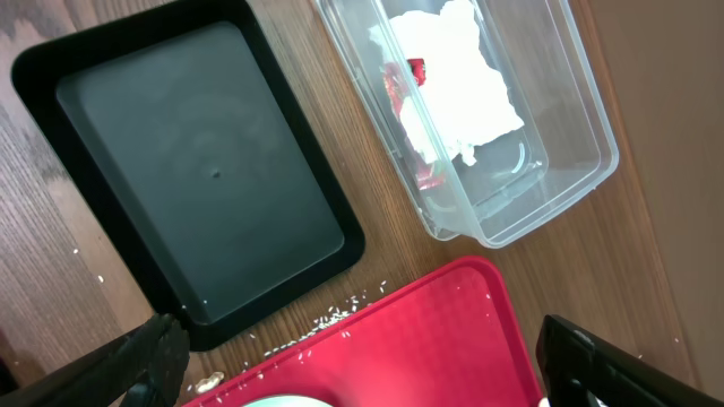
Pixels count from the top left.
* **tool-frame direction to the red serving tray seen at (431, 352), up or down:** Down
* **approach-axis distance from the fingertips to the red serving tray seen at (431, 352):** 230 millimetres
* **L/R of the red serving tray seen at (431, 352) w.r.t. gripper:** Right
